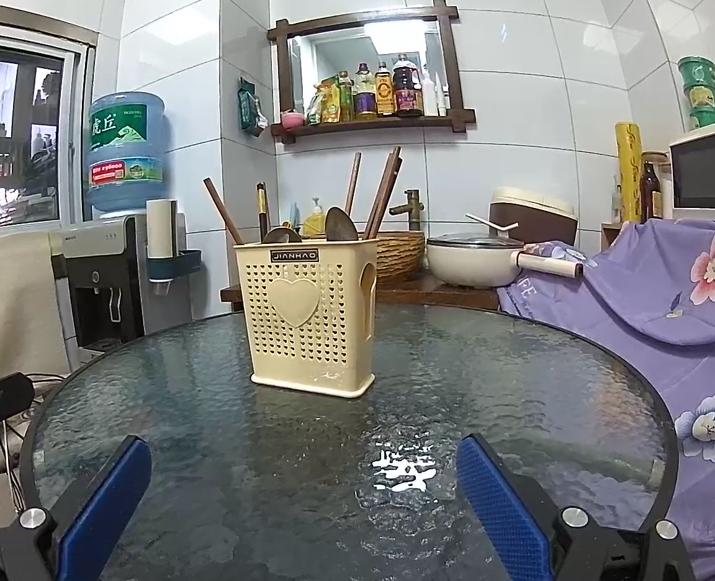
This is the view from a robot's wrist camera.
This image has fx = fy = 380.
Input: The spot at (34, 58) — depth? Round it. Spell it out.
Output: Thirty-one inches.
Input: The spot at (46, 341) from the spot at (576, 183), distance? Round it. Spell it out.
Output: Seventy-six inches.
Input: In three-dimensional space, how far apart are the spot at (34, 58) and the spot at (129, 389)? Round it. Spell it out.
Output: Fifty-two inches.
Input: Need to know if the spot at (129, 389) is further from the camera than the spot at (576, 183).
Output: No.
